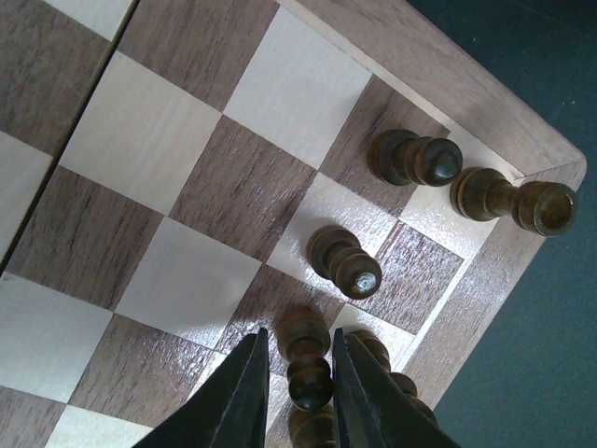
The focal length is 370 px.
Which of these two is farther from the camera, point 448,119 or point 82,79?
point 448,119

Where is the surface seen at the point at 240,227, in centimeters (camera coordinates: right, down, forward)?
(-1.6, 0.0, 10.2)

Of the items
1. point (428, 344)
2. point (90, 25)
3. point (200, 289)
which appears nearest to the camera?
point (90, 25)

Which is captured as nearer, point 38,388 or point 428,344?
point 38,388

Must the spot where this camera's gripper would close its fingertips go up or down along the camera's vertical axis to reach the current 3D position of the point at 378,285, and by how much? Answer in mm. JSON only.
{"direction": "up", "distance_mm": 19}

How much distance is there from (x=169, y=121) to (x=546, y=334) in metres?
0.185

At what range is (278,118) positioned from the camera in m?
0.097

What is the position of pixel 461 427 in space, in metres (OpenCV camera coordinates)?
(0.077, 0.095, 0.172)

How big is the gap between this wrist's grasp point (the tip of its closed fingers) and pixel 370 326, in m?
0.033

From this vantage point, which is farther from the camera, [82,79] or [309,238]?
[309,238]

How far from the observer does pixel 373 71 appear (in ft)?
0.328

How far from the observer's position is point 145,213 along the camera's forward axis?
3.75 inches

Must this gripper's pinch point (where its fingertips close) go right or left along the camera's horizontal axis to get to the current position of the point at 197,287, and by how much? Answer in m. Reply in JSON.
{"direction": "left", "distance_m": 0.029}

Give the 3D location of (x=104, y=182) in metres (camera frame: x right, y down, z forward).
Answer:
(-0.049, -0.011, 0.091)

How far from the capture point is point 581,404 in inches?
7.36

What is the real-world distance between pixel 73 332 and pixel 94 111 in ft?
0.192

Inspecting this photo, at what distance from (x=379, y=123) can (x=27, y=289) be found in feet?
0.340

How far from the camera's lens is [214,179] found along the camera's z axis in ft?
0.318

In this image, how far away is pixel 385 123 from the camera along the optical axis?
0.104 m

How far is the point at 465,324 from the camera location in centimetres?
12.8

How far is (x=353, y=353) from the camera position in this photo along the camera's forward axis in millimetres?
79

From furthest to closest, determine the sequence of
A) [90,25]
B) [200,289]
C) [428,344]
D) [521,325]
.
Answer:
[521,325], [428,344], [200,289], [90,25]

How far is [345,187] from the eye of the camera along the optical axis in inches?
4.17

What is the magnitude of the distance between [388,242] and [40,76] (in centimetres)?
10.0

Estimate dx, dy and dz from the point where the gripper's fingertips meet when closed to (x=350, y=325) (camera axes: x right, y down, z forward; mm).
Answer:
(16, -1, 22)

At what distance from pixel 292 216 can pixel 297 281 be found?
0.020 metres

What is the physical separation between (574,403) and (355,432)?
18.0 centimetres
